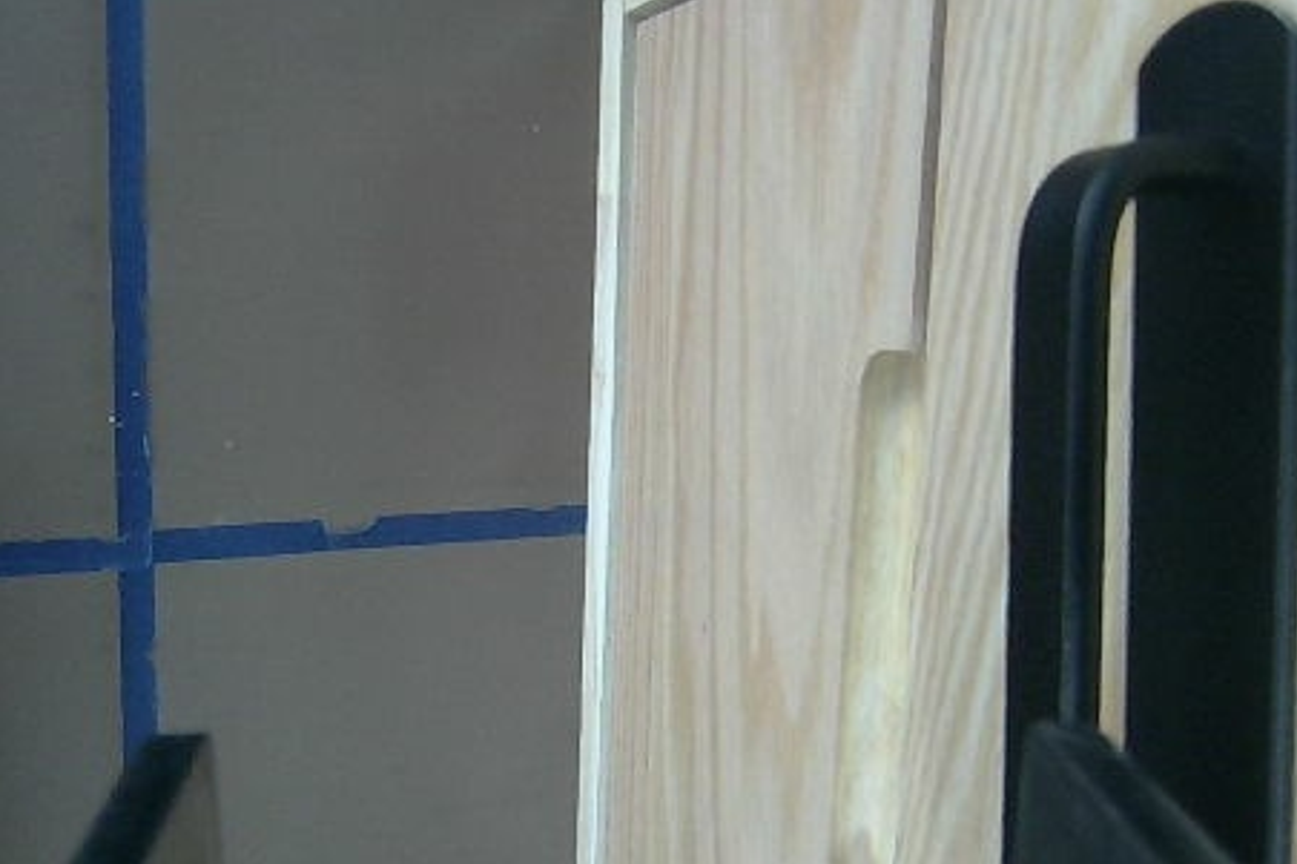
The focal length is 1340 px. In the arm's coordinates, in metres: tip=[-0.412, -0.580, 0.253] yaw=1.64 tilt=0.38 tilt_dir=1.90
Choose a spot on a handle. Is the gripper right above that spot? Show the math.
Handle: pixel (1215, 165)
Spot straight below the gripper: (275, 498)
Gap right in the picture ≈ 0.095 m
Gap up in the picture ≈ 0.074 m
Picture right, in the arm's axes = (cos(yaw), sin(yaw)) = (cos(1.64), sin(1.64)) = (-0.069, 0.998)
Picture up, in the arm's axes = (-sin(yaw), cos(yaw)) = (-0.998, -0.069)
Move = gap right * picture right + gap up * picture up = 0.095 * (-0.069, 0.998) + 0.074 * (-0.998, -0.069) = (-0.080, 0.090) m
Goal = tip + move = (-0.412, -0.580) + (-0.080, 0.090) = (-0.492, -0.490) m
Distance to move = sqrt((-0.080)^2 + 0.090^2) = 0.120 m
Lined up (within 0.02 m)? 0.120 >= 0.02, so no
